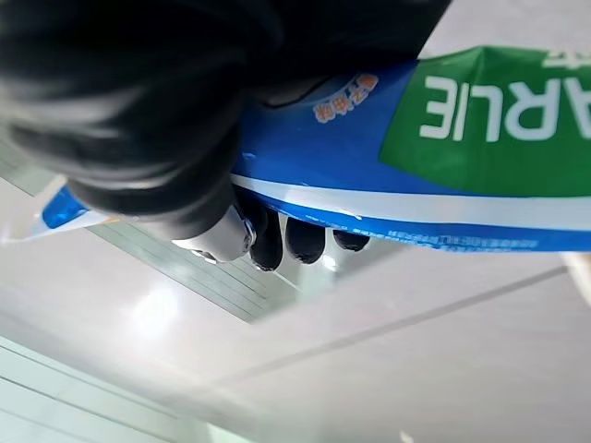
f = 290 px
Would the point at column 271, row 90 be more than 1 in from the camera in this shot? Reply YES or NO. YES
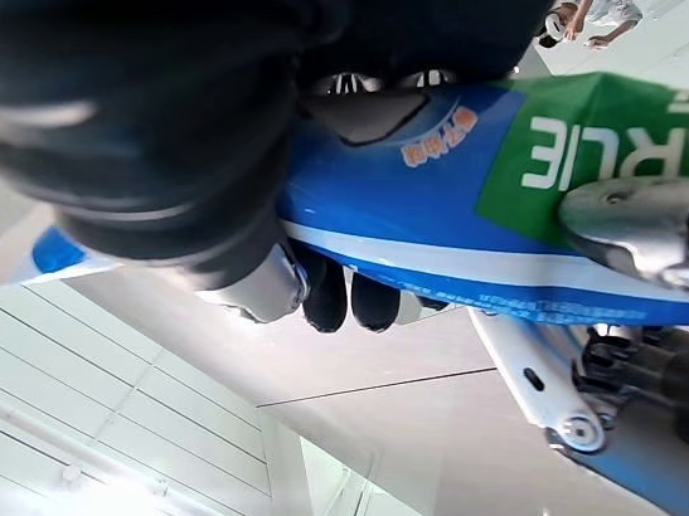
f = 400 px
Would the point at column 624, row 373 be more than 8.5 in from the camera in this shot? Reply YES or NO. NO
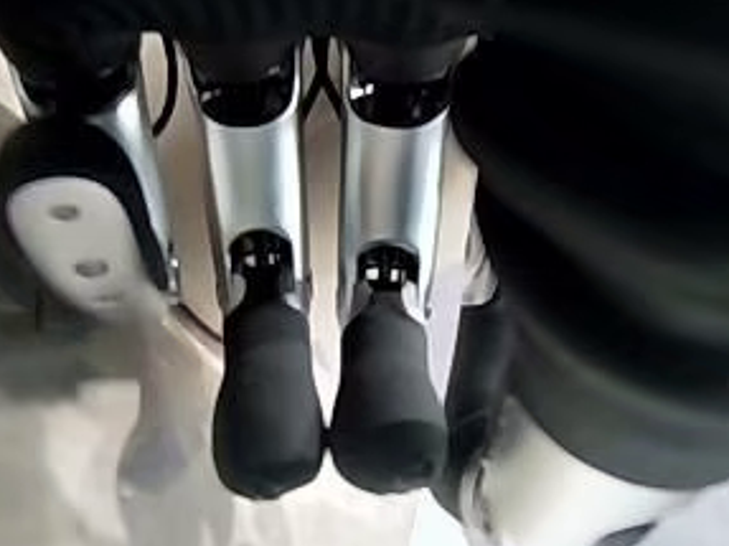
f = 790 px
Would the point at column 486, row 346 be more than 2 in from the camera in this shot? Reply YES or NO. YES
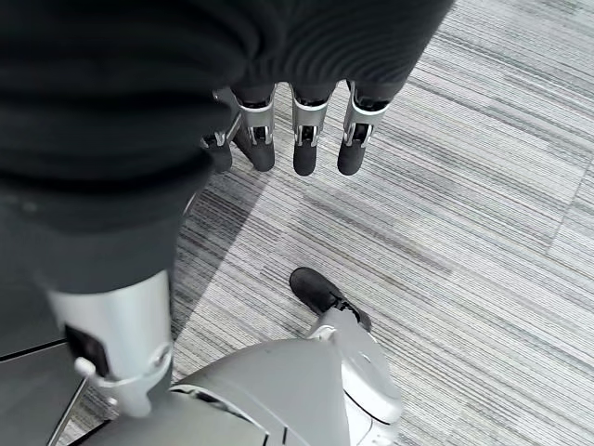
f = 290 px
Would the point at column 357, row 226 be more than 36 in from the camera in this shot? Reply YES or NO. NO
